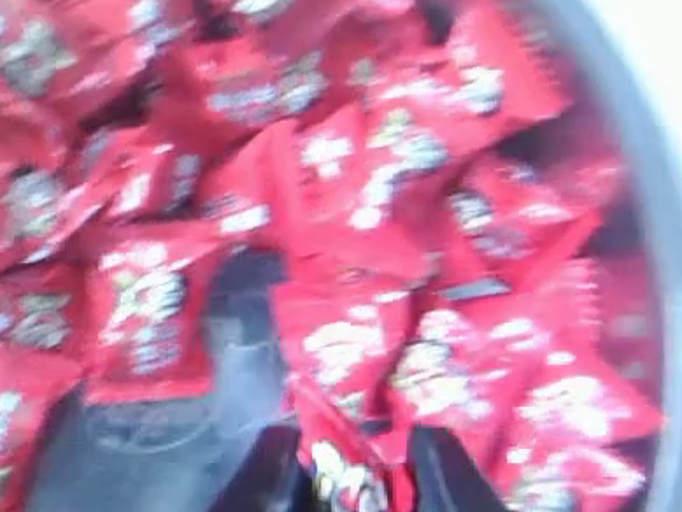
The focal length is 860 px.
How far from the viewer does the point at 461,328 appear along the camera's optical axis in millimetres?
200

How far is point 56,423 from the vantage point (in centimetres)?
20.5

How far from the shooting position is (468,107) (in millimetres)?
187

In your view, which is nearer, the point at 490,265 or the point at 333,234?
the point at 333,234

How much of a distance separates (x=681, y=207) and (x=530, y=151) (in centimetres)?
3.8

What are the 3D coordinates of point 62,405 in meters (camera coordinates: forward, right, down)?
(0.202, -0.064, 0.035)

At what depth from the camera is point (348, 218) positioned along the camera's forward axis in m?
0.18

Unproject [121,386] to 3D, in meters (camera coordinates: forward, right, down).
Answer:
(0.204, -0.051, 0.031)

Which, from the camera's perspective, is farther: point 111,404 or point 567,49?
point 111,404

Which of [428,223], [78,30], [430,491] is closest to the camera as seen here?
[430,491]

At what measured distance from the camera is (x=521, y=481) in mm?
189

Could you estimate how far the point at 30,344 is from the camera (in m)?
0.20

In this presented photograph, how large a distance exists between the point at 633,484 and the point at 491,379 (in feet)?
0.12

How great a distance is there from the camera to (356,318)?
194 mm

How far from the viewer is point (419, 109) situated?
0.605ft

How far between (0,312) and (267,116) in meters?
0.07

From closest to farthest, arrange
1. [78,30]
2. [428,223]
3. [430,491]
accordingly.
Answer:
[430,491]
[78,30]
[428,223]

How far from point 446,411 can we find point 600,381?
0.03 meters

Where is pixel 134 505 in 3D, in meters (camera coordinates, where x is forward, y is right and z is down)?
(0.208, -0.049, 0.060)

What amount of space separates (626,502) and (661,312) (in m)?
0.04

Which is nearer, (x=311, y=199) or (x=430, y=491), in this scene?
(x=430, y=491)

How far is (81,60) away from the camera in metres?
0.17

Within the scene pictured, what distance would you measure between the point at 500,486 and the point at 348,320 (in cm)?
5.0
